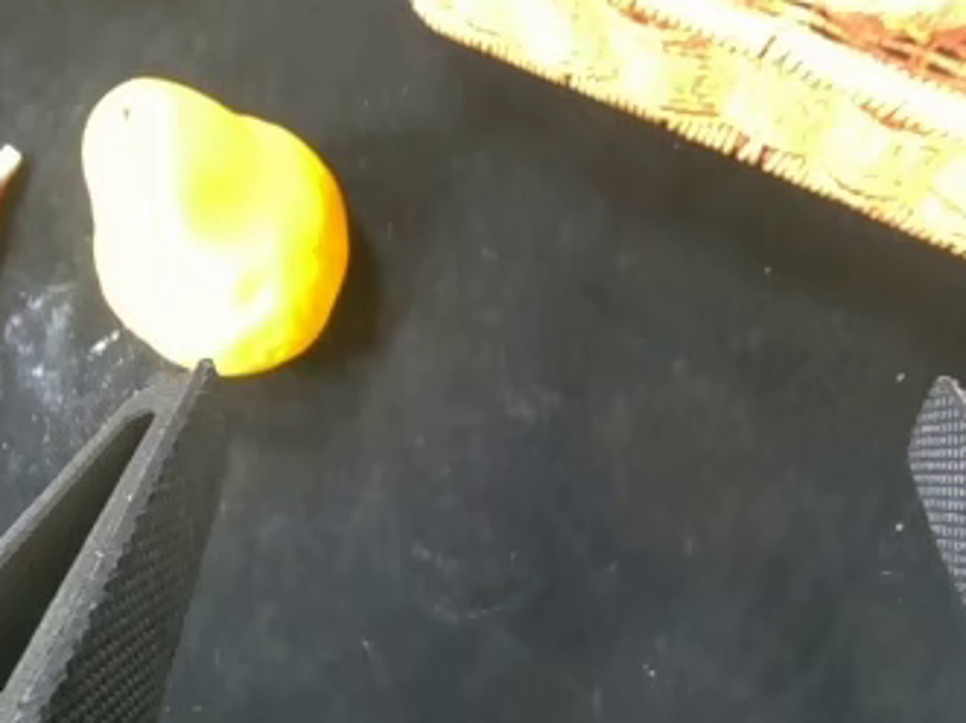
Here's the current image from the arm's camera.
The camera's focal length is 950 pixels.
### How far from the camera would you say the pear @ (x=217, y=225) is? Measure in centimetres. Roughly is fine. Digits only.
24

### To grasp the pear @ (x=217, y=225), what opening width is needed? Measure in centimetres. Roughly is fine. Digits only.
7

